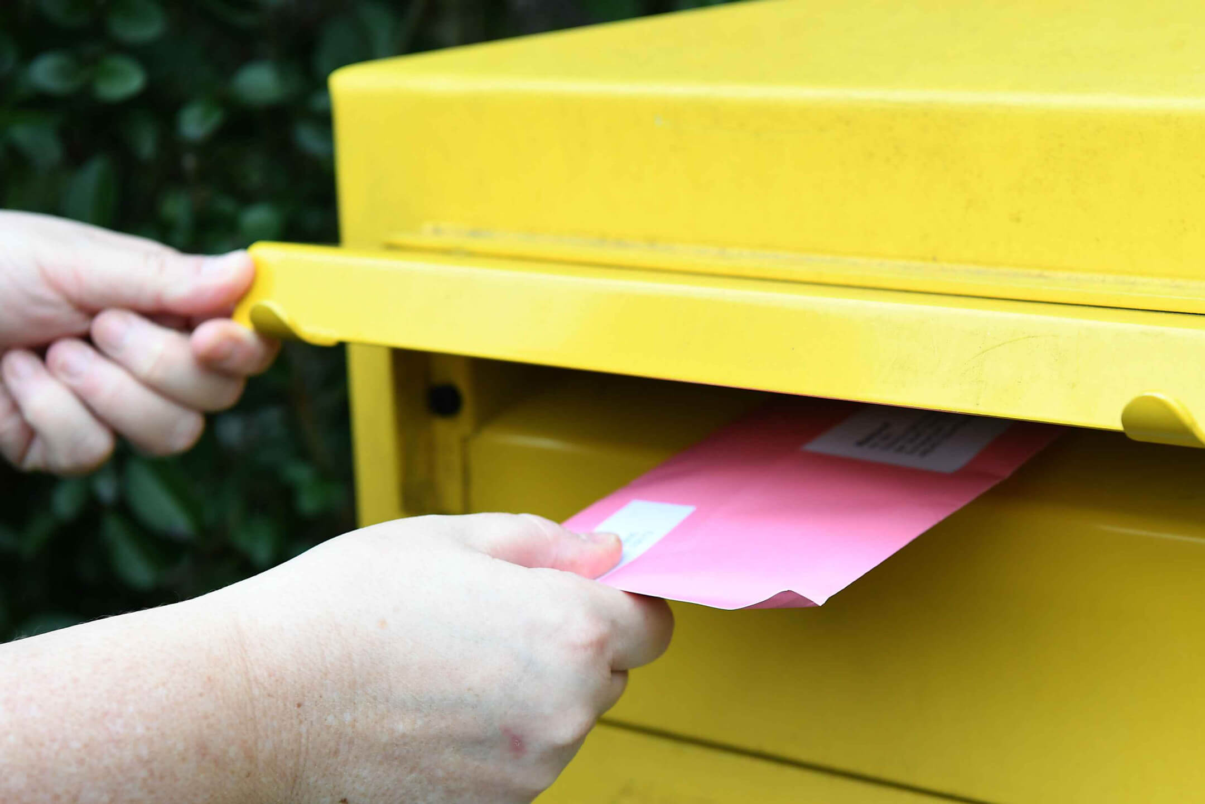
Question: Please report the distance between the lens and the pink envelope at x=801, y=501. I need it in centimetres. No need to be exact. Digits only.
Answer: 59

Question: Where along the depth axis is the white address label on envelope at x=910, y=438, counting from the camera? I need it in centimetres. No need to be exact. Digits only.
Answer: 63

